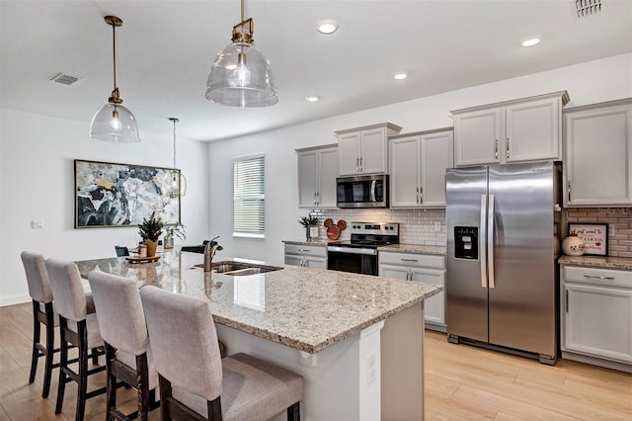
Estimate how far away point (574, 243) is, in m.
3.334
